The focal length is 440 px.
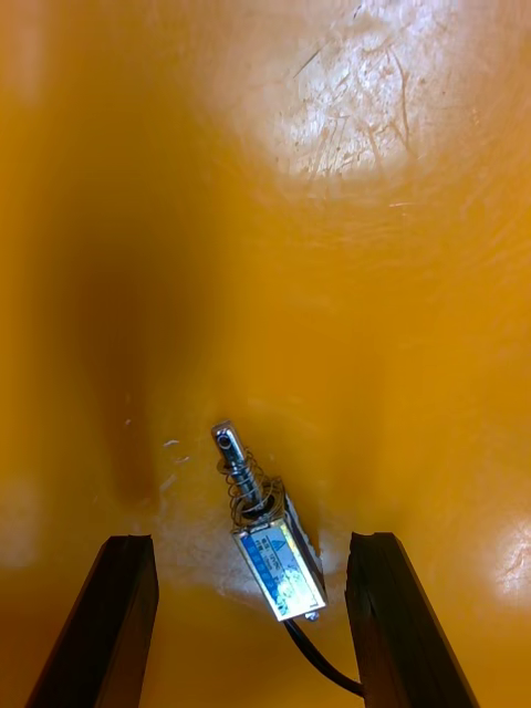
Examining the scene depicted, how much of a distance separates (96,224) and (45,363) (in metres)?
0.033

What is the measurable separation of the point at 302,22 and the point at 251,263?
43 millimetres

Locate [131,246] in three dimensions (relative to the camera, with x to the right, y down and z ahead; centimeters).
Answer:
(-2.5, -1.9, 8.7)

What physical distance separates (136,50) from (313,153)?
36mm

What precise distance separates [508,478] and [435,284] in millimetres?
59

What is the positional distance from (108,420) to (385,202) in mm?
77

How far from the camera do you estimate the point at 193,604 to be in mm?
124

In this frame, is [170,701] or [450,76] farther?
[170,701]

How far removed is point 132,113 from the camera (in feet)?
0.255

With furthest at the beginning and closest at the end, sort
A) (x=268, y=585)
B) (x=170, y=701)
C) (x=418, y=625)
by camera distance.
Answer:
(x=170, y=701) → (x=268, y=585) → (x=418, y=625)

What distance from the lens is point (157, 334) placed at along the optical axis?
94 mm

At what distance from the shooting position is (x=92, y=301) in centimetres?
9.0

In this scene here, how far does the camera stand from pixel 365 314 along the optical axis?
0.095 m

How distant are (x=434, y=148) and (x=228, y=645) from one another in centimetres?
14.5

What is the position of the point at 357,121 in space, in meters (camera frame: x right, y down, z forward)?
(0.019, -0.041, 0.080)

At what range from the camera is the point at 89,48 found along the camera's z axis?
0.242 feet

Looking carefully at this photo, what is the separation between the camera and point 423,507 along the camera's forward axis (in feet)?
0.379

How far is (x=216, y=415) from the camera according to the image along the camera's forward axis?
0.334ft

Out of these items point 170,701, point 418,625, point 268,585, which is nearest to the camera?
point 418,625

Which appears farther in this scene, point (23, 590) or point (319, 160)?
point (23, 590)

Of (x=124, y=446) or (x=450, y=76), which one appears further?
(x=124, y=446)

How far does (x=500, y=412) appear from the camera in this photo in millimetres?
106

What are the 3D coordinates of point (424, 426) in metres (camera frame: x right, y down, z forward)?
(0.042, 0.020, 0.106)
